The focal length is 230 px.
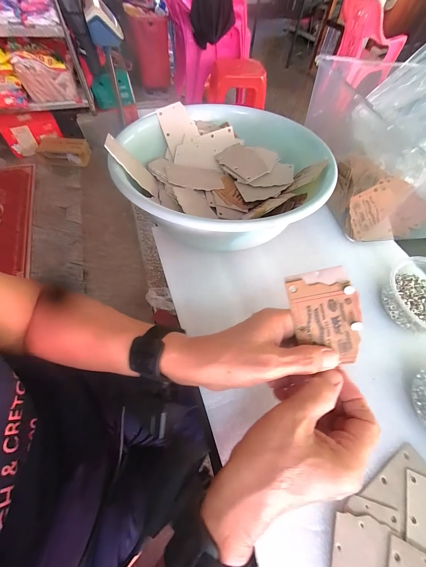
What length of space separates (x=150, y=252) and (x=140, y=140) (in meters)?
0.953

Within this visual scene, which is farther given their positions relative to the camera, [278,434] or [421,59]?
[421,59]

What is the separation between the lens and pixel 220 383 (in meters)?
0.189

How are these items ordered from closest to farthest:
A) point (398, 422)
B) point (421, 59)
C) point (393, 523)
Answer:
point (393, 523)
point (398, 422)
point (421, 59)

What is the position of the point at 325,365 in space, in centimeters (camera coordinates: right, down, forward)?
(9.5, 6.9, 19.0)

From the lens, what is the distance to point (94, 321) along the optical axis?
0.240 metres

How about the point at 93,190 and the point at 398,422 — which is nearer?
the point at 398,422

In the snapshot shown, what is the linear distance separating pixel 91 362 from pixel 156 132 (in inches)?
14.18

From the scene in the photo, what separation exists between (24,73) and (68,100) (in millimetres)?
226

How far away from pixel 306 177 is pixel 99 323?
336 millimetres

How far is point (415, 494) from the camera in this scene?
0.691 ft

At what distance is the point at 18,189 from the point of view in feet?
4.598

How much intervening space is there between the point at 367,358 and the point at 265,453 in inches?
7.80

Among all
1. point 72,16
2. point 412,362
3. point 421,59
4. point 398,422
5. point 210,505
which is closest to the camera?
point 210,505

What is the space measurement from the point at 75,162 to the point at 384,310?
6.430 feet

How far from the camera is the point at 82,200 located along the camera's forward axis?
4.618 feet

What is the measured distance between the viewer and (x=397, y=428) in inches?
9.51

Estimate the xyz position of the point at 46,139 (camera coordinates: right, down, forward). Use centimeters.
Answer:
(-117.1, -101.6, 159.3)

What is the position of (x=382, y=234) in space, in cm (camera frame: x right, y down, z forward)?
(26.5, -7.6, 35.5)

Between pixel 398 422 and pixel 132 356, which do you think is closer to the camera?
pixel 132 356

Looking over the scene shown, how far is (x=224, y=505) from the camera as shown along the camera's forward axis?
149 mm

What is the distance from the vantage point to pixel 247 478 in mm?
151

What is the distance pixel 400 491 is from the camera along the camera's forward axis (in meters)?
0.213
